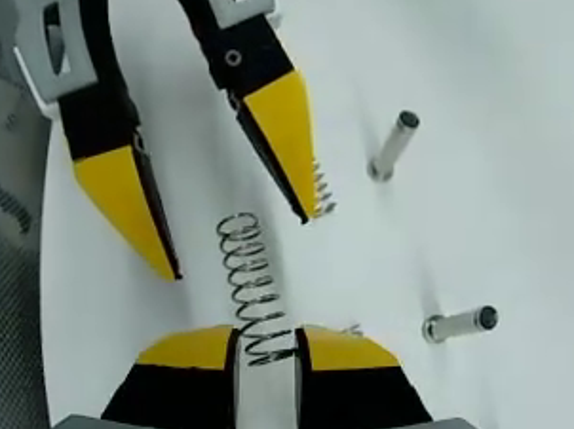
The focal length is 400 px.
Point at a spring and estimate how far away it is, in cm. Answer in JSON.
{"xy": [244, 251], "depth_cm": 21.7}
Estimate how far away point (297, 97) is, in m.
0.130
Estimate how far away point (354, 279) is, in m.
0.209
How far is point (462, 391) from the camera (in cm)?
17.4
